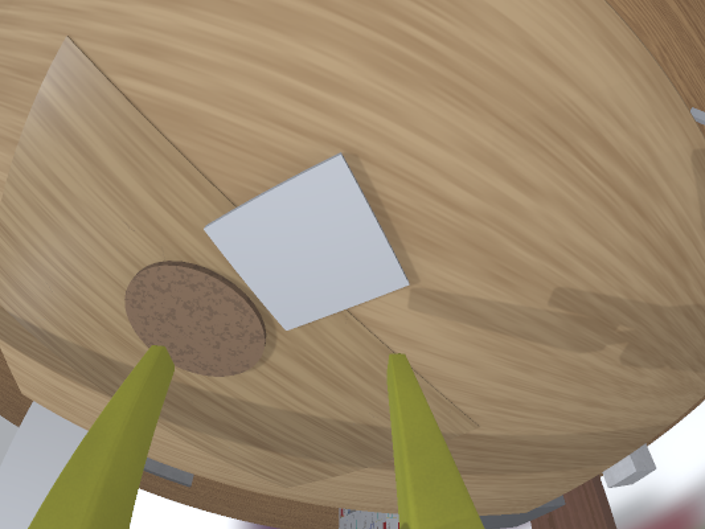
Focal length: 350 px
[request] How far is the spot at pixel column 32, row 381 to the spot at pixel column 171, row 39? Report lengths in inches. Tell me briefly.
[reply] Looks like 14.5 inches.
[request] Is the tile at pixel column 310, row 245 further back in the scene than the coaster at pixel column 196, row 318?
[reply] Nope
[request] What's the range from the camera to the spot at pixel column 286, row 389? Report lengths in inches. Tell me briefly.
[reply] 8.4 inches or so.
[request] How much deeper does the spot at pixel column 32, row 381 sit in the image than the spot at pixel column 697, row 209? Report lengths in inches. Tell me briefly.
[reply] Around 4.2 inches, I think.
